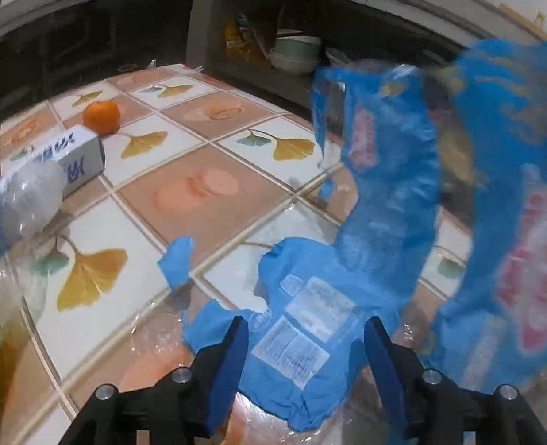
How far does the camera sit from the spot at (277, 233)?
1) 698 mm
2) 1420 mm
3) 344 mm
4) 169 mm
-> 4) 169 mm
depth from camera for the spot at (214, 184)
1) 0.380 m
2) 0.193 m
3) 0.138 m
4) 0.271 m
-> 2) 0.193 m
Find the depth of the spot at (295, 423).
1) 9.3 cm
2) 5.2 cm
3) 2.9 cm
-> 1) 9.3 cm
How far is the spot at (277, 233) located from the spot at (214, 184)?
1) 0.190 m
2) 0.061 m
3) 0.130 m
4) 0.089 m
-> 2) 0.061 m
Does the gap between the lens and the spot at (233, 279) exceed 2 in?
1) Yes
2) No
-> 1) Yes
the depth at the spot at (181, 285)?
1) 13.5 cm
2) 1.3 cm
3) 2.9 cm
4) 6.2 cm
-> 1) 13.5 cm
